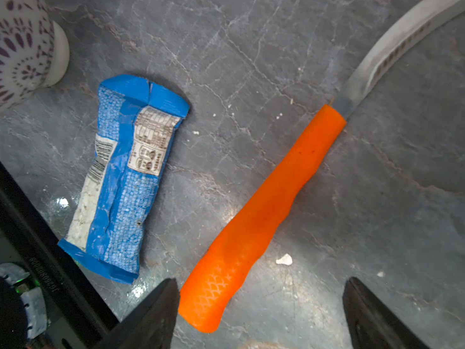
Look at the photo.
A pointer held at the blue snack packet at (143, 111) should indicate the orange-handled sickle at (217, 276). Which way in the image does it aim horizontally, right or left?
right
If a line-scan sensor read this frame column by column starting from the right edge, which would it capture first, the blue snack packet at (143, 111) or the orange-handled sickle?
the orange-handled sickle
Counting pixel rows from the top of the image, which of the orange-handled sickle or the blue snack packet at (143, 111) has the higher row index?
the orange-handled sickle
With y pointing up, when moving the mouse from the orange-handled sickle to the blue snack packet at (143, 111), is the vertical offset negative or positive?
positive
